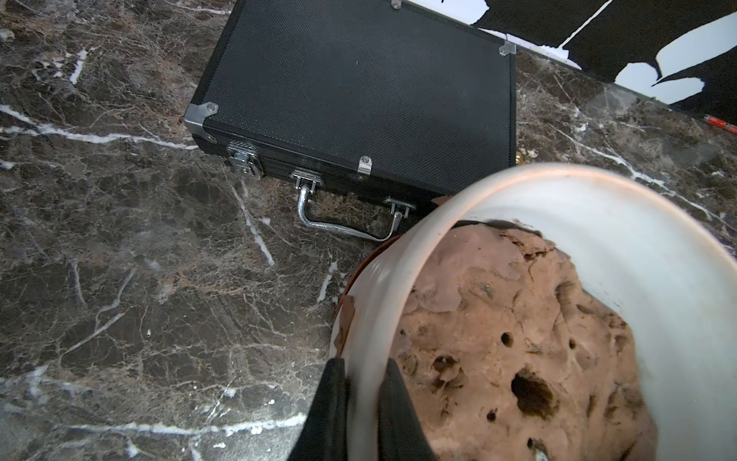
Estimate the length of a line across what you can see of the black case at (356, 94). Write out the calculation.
True size ≈ 29.2 cm
Edges: (209, 60), (514, 132)
Apparent size = √((514 − 209)² + (132 − 60)²) = 313 px
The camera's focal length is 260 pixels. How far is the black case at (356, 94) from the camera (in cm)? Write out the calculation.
Distance = focal length × true size ÷ apparent size = 260 × 29.2 ÷ 313 = 24.3 cm
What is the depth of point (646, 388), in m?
0.135
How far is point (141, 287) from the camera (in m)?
0.217
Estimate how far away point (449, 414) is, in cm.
11.6
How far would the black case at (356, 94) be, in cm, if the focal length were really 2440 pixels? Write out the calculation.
Distance = focal length × true size ÷ apparent size = 2440 × 29.2 ÷ 313 = 227.6 cm
